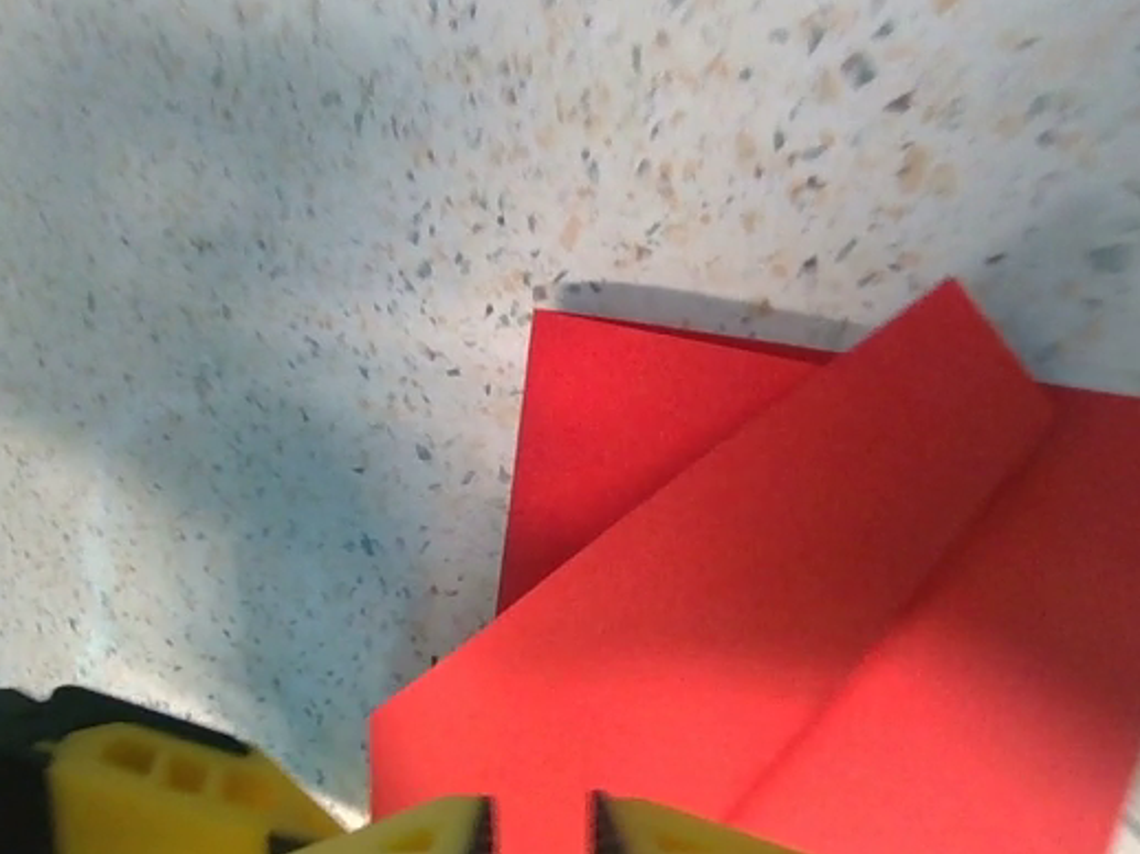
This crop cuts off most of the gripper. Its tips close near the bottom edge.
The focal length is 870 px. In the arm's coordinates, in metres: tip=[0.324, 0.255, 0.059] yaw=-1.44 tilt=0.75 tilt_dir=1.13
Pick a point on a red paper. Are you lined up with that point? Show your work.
Red paper: at (687, 643)
Where the gripper would land if lowered straight down: (694, 752)
Gap right in the image ≈ -0.001 m
Gap up in the image ≈ 0.016 m
Image right, in the arm's axes = (cos(yaw), sin(yaw)) = (cos(-1.44), sin(-1.44)) = (0.130, -0.991)
Image up, in the arm's axes = (-sin(yaw), cos(yaw)) = (0.991, 0.130)
Move = gap right × image right + gap up × image up = -0.001 × (0.130, -0.991) + 0.016 × (0.991, 0.130) = (0.016, 0.003) m
New position = tip + move = (0.324, 0.255) + (0.016, 0.003) = (0.340, 0.258) m
Length of the move = √(0.016² + 0.003²) = 0.016 m
Lined up (within 0.02 m)? 0.016 < 0.02, so yes
